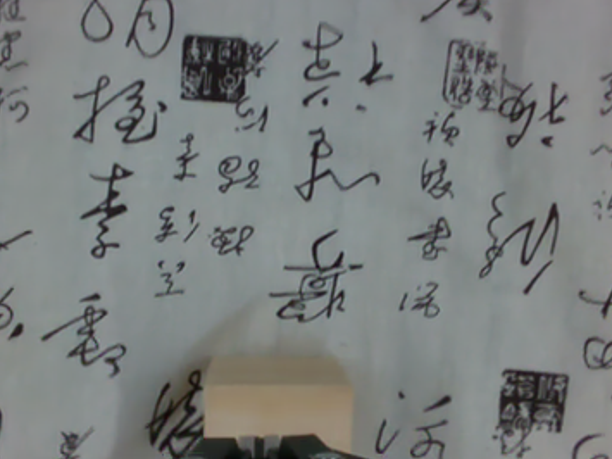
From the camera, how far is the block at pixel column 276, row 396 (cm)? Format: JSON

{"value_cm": 31.5}

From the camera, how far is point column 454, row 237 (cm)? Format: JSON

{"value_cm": 36.9}

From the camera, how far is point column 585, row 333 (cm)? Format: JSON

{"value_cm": 37.4}

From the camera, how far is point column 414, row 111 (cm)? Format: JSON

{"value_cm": 36.7}

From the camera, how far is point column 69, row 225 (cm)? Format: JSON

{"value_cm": 36.1}

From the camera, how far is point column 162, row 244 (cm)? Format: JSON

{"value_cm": 36.4}

